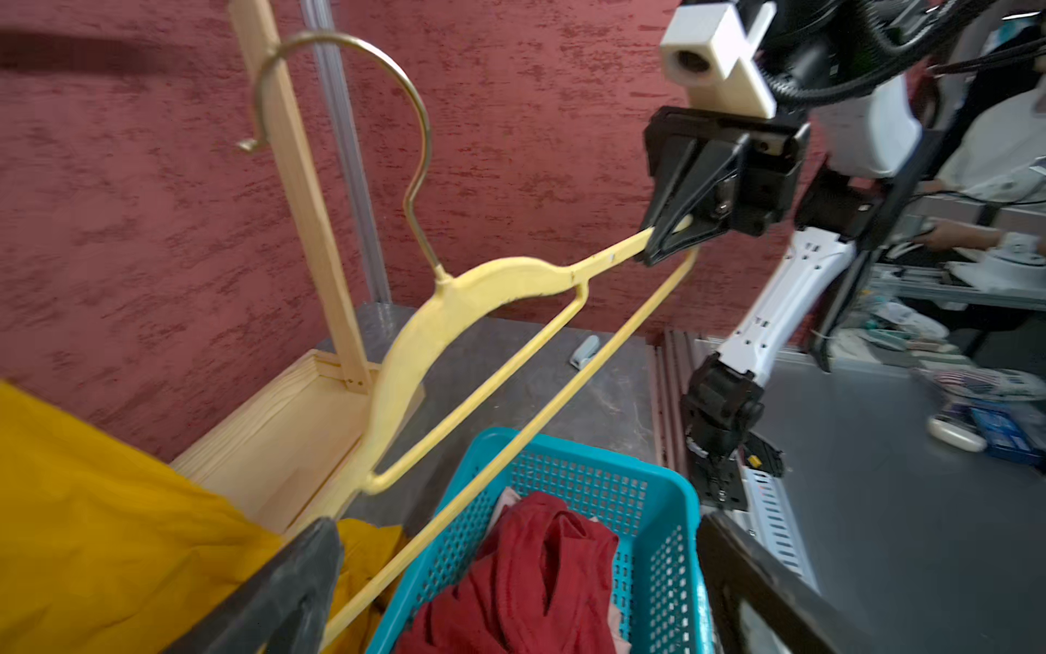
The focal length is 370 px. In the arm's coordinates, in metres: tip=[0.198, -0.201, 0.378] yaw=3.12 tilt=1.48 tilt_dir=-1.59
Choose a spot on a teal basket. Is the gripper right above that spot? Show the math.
Teal basket: at (637, 496)
Going straight down, the gripper lands: below the image
Gap right in the image ≈ 0.134 m
Gap up in the image ≈ 0.216 m
Image right, in the arm's axes = (cos(yaw), sin(yaw)) = (cos(3.12), sin(3.12)) = (-1.000, 0.022)
Image up, in the arm's axes = (-sin(yaw), cos(yaw)) = (-0.022, -1.000)
Move = gap right × image right + gap up × image up = 0.134 × (-1.000, 0.022) + 0.216 × (-0.022, -1.000) = (-0.139, -0.213) m
New position = tip + move = (0.198, -0.201) + (-0.139, -0.213) = (0.059, -0.414) m
Distance to move = √((-0.139)² + (-0.213)²) = 0.254 m
Lined up (within 0.02 m)? 0.254 ≥ 0.02, so no
